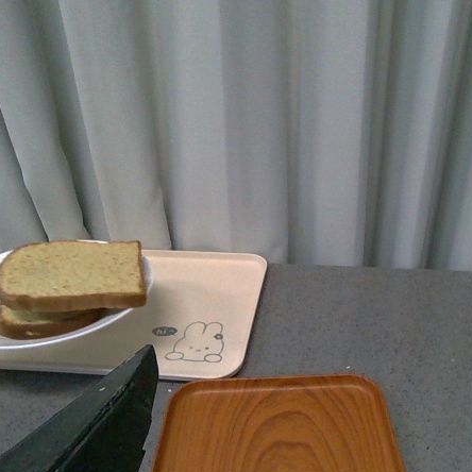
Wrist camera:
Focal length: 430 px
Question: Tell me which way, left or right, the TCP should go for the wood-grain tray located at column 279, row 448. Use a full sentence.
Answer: Compared with the jaws, the wood-grain tray located at column 279, row 448 is off to the left.

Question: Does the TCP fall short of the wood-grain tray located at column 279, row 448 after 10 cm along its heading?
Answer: Yes

